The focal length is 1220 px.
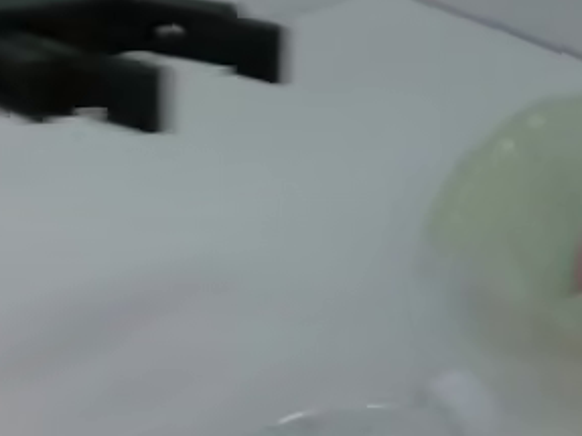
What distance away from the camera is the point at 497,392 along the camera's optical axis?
51.0 cm

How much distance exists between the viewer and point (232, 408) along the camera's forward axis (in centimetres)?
53.7

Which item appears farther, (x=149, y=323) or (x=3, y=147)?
(x=3, y=147)

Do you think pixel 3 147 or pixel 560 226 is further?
pixel 3 147

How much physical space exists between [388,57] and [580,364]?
1.263 ft

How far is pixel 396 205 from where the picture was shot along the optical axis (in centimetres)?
66.7

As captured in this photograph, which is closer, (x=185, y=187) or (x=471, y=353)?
(x=471, y=353)

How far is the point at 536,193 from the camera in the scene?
58.1 cm

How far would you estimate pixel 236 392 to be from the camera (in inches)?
21.46

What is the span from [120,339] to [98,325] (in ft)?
0.068

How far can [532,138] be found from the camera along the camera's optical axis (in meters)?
0.591

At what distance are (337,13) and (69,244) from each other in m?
0.352

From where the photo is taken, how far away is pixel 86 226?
71.4cm

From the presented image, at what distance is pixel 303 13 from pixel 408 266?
1.307 feet

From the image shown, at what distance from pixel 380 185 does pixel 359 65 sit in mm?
184

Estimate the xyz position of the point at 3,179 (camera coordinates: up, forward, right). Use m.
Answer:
(0.025, 0.793, -0.181)

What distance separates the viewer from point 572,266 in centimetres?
54.8

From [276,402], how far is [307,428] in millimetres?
106

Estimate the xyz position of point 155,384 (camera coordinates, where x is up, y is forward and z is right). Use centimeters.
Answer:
(-7.4, 56.4, -6.0)

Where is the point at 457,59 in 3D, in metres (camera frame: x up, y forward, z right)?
(0.108, 0.832, 0.114)

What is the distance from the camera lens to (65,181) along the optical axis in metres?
0.773
